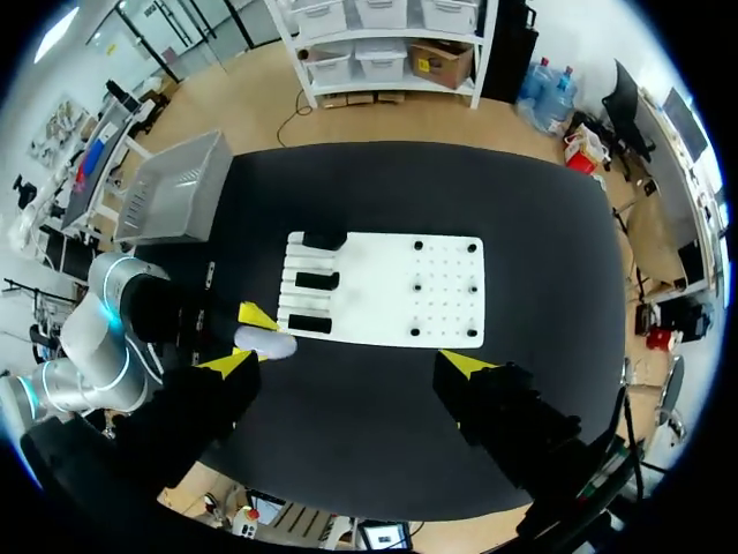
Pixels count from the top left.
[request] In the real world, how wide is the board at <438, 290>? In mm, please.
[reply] 158 mm.
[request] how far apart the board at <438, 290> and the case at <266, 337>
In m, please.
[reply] 0.230 m.
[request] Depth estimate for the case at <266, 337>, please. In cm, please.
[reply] 18.9 cm.
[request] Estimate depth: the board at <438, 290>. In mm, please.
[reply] 319 mm.
